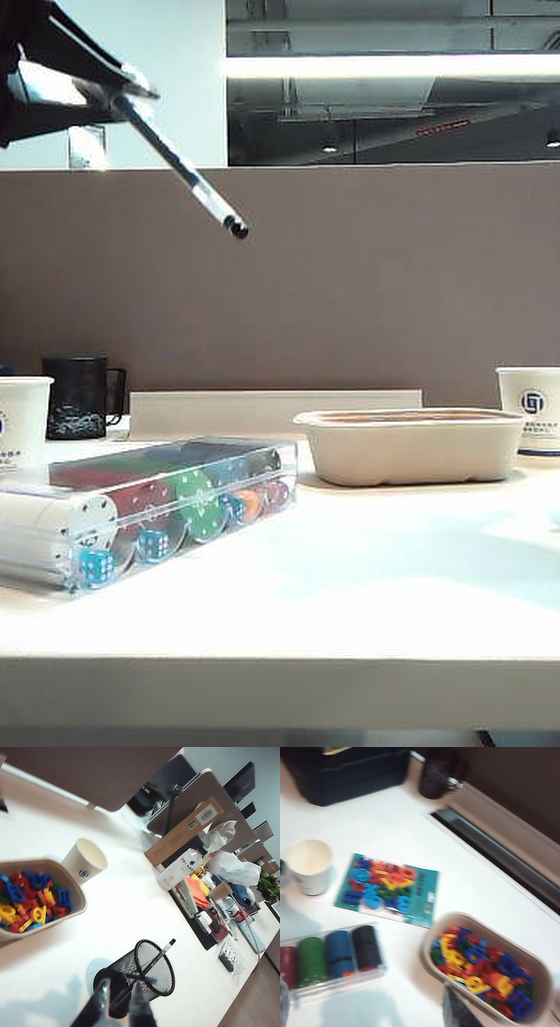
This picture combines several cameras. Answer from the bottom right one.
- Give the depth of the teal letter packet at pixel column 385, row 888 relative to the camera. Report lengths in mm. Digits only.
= 484
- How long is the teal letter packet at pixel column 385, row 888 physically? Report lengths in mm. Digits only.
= 174
